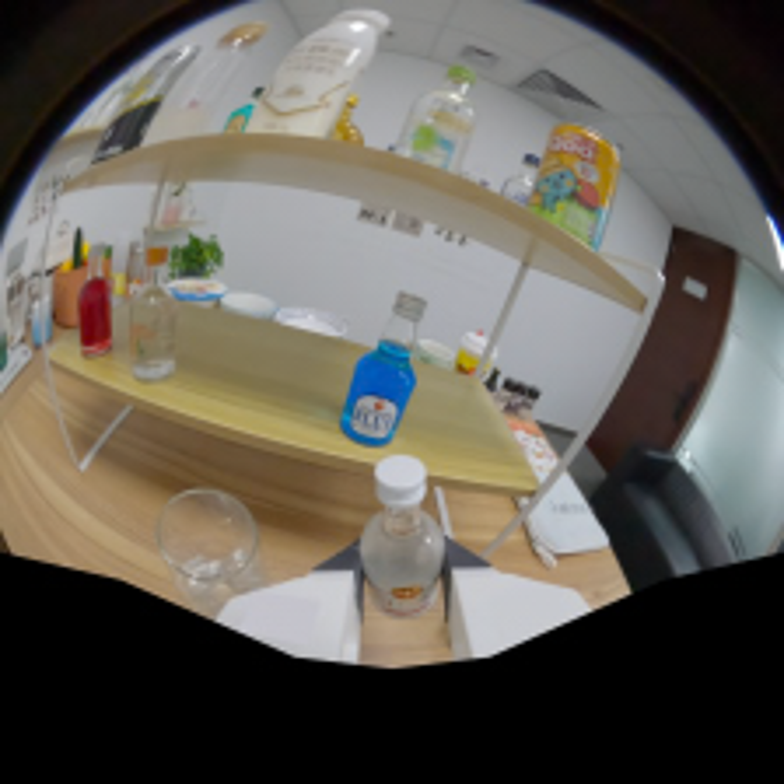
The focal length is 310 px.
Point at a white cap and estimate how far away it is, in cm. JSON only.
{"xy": [400, 481], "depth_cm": 9.3}
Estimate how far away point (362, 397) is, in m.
0.19
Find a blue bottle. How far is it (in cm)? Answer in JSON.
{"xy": [383, 386], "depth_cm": 18.2}
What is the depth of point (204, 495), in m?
0.15
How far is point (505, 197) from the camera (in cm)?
11.5
